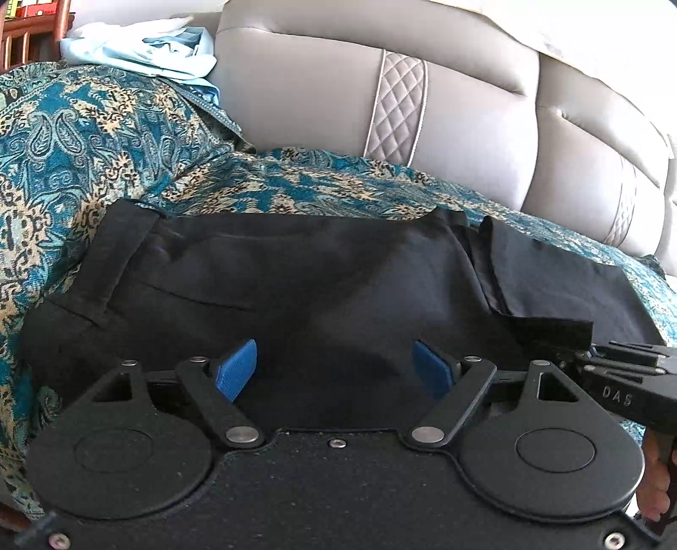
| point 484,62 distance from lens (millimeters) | 482 |
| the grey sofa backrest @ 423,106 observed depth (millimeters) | 477 |
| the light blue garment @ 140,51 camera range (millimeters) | 327 |
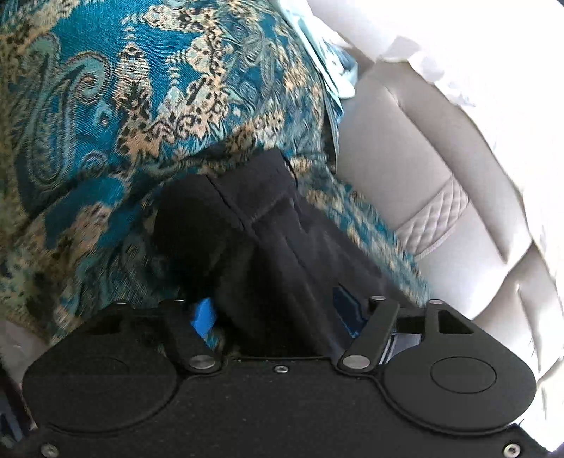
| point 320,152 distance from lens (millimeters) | 515 |
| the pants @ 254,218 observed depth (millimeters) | 181 |
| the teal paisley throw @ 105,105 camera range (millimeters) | 110 |
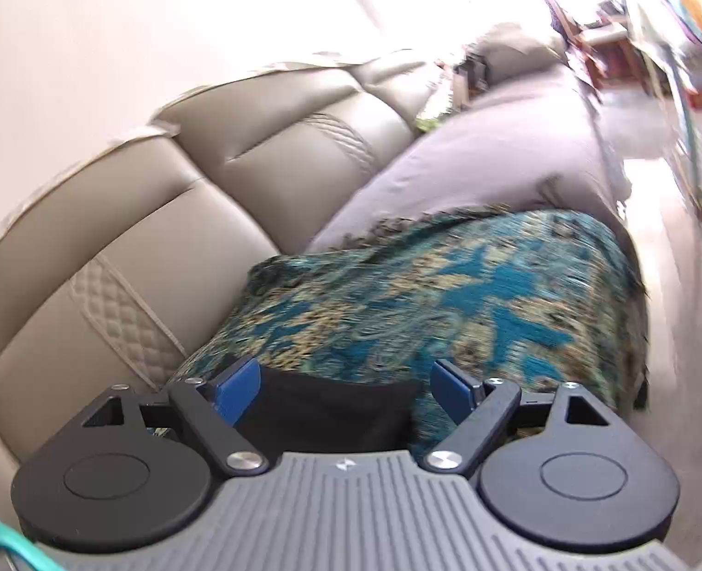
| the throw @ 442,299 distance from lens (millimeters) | 252 |
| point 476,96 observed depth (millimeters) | 1088 |
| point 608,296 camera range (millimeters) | 182 |
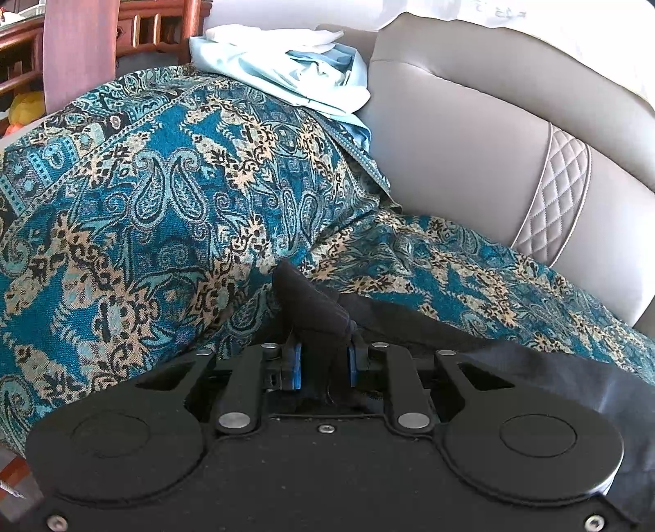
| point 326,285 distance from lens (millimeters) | 303 |
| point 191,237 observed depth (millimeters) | 218 |
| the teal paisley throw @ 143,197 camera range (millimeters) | 196 |
